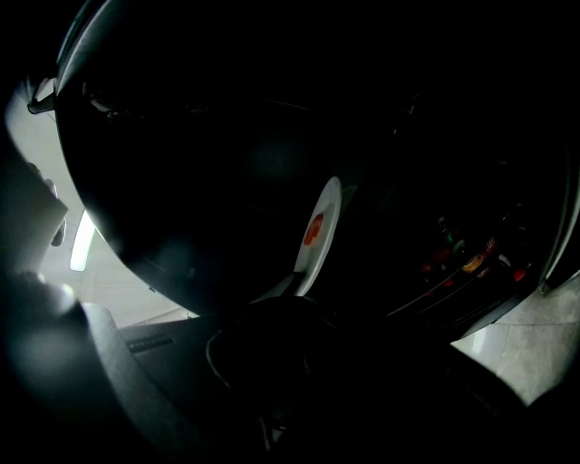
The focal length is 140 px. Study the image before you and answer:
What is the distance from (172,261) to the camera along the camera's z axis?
211 mm

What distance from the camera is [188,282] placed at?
20.5cm

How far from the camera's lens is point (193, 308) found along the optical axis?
18.3 centimetres

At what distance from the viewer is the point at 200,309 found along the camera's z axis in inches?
7.30

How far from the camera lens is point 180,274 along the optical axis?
20.7 centimetres

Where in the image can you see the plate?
[318, 238]

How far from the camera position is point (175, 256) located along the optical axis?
0.716 feet

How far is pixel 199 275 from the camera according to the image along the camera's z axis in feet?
0.72

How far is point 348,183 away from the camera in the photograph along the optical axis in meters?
0.28
